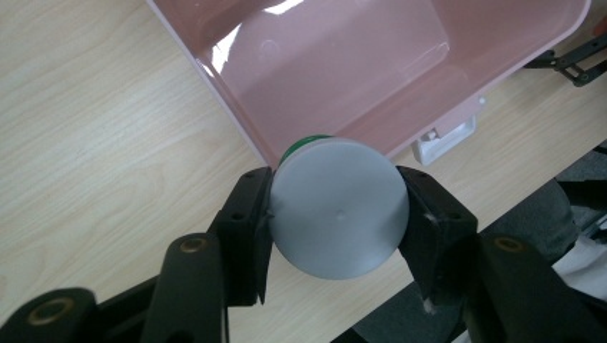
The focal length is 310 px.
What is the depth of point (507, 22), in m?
0.233
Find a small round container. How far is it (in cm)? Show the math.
Location: (338, 196)
Edge pixels: (328, 277), (349, 140)
Apparent size = √((349 − 328)² + (277 − 140)²) = 139 px
Physical size ≈ 4.0 cm
Distance = focal length × physical size / apparent size = 310 × 4.0 / 139 = 8.9 cm
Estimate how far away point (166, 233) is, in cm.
28.8
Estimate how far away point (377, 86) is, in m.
0.297
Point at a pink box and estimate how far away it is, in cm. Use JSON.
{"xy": [371, 72], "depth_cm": 29.4}
